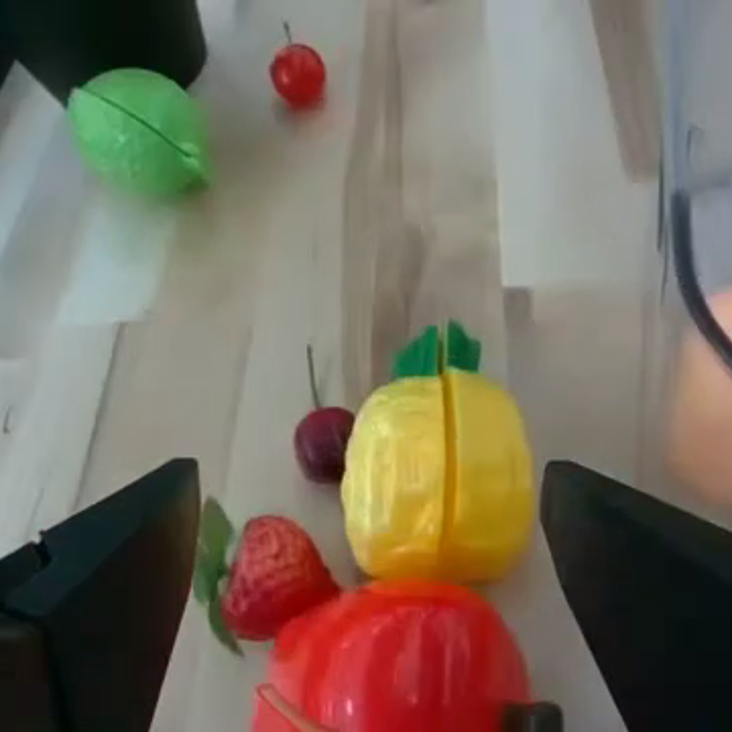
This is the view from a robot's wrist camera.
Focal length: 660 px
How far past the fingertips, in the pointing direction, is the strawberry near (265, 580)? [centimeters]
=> Approx. 4.0cm
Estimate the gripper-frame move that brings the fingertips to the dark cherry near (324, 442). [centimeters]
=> 0.7cm to the left, then 2.8cm down, then 7.5cm forward
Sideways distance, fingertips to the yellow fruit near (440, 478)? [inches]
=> 0.7in to the right
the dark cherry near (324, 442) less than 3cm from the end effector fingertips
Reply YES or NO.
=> NO
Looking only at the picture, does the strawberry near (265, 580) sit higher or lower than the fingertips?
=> Lower
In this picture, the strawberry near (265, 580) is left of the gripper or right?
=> Left
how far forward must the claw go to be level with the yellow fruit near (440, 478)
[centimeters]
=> Approx. 3.7cm
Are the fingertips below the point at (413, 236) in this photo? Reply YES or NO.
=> YES
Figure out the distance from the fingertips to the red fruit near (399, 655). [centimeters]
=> Approx. 4.1cm
